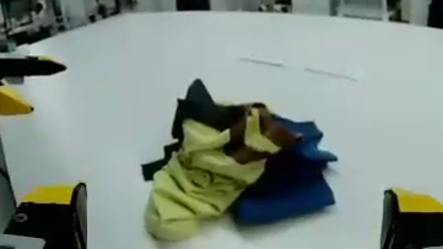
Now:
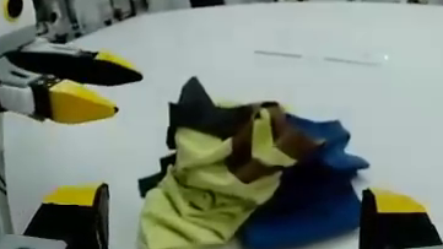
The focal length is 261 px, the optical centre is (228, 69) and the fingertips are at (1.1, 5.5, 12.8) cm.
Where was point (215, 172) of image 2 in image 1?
[215, 155]
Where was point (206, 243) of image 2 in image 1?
[206, 214]
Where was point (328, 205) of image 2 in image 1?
[302, 187]
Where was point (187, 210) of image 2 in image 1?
[190, 187]
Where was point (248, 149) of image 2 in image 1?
[241, 139]
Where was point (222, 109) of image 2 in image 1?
[220, 107]
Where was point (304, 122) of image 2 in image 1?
[286, 120]
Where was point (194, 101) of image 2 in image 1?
[198, 98]
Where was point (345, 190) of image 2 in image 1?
[317, 177]
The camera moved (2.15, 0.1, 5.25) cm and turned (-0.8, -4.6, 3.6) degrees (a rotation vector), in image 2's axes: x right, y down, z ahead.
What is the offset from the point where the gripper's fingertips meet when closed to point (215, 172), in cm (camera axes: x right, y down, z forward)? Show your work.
In image 1: (215, 155)
Lens distortion: small
Corrected for the turn = (215, 155) rotated by (0.8, 4.6, -3.6) degrees = (241, 151)
Shift in x = 241 − 215 = 26 px
Pixels from centre = 241 − 228 = 13 px
Depth = (focal length × move right − pixels from centre × move ahead) / shift = (261 × 2.15 − 13 × 5.25) / 26 = (561.15 − 68.25) / 26 = 492.9 / 26 = 19.0 cm
Right of the camera ≈ -1.0 cm
Down from the camera ≈ 7.9 cm
Offset = (right, down, depth) − fingertips = (-1.0, 7.9, 19.0) − (1.1, 5.5, 12.8) = (-2.1, 2.4, 6.2) cm
Between the fingers? no
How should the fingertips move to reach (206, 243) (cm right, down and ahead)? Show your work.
In image 1: (206, 214)
Lens distortion: too large to triangulate
Depth ≈ 16.7 cm
Right of the camera ≈ -1.6 cm
Down from the camera ≈ 13.3 cm
Offset = (right, down, depth) − fingertips = (-1.6, 13.3, 16.7) − (1.1, 5.5, 12.8) = (-2.7, 7.8, 3.9) cm
Between the fingers? no
